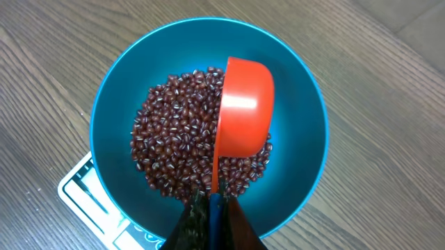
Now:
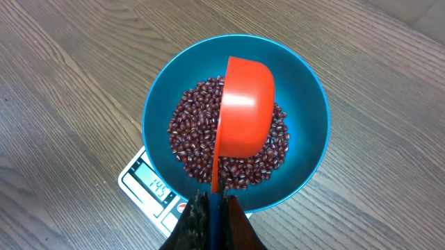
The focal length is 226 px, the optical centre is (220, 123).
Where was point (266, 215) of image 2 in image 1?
hidden
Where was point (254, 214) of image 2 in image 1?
hidden
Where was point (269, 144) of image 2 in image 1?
hidden
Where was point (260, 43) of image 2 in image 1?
[251, 33]
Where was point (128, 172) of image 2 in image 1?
[72, 179]
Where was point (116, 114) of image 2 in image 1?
[60, 103]
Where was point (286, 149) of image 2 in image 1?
[266, 161]
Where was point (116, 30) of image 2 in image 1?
out of view
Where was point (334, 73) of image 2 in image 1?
[320, 76]
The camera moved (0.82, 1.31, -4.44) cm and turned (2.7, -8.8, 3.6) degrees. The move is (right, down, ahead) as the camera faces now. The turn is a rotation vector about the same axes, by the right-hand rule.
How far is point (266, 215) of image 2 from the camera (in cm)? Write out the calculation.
In image 1: hidden, so can't triangulate
Estimated depth ≈ 27.1 cm
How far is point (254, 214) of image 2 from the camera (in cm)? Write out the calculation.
In image 1: hidden, so can't triangulate
Estimated depth ≈ 27.3 cm
